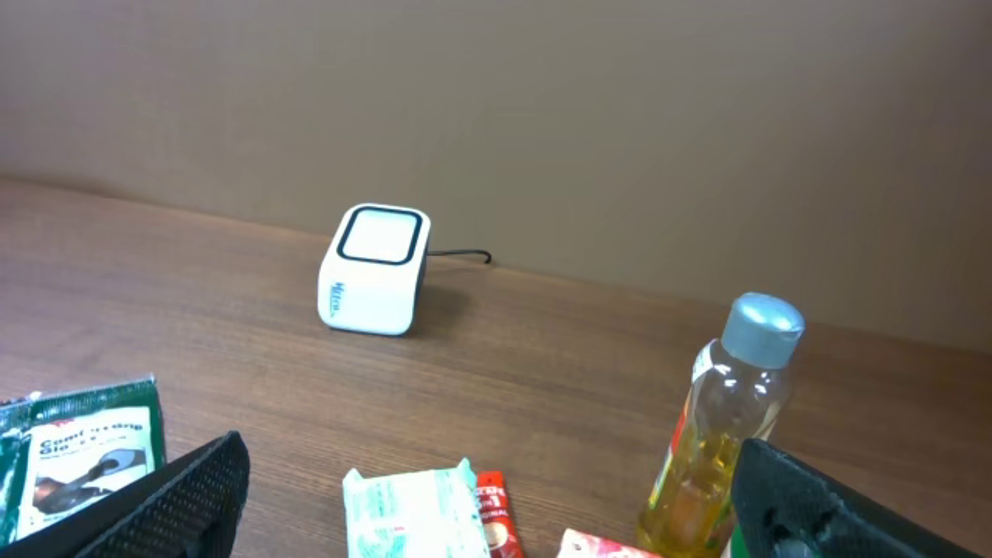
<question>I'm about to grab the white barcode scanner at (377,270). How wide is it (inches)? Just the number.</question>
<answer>3.6</answer>
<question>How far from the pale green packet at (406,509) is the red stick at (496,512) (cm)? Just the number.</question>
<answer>6.0</answer>
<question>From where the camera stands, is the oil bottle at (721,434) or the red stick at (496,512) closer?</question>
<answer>oil bottle</answer>
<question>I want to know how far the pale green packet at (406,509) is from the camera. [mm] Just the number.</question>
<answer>266</answer>
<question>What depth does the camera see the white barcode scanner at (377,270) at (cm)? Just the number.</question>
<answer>45.7</answer>
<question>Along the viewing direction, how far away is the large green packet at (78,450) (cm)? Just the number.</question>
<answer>29.9</answer>
